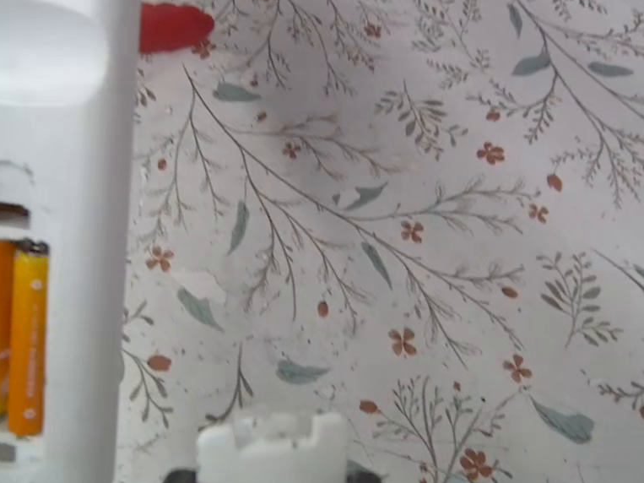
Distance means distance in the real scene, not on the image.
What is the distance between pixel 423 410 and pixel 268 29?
0.268m

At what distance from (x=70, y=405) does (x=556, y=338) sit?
241 mm

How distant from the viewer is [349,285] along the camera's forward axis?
304 millimetres

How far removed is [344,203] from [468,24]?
0.189 metres

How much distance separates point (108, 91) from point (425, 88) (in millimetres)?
296

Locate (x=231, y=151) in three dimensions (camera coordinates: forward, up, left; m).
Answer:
(0.343, 0.053, 0.057)

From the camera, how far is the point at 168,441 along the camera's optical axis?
0.257m

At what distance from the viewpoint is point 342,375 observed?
0.918 feet

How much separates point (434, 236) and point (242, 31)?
201 millimetres

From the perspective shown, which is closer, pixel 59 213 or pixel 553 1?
pixel 59 213

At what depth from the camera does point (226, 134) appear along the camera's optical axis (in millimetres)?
351

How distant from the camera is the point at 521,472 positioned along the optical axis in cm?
26.6

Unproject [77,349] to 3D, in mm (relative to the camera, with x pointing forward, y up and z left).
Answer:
(134, -24, 59)

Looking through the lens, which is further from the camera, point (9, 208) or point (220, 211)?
point (220, 211)

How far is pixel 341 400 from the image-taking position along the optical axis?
27.4 centimetres

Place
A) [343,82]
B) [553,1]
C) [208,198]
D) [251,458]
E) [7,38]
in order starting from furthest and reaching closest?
[553,1] → [343,82] → [208,198] → [7,38] → [251,458]

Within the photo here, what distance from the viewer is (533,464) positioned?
26.8 cm

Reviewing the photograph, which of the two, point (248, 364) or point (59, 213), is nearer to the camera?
point (59, 213)

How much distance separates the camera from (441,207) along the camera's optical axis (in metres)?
0.336

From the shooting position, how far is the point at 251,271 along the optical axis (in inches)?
11.94

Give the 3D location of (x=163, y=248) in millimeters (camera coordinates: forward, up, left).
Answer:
(306, -3, 88)

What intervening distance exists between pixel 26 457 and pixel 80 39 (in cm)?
9.5

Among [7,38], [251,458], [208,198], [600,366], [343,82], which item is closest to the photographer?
[251,458]
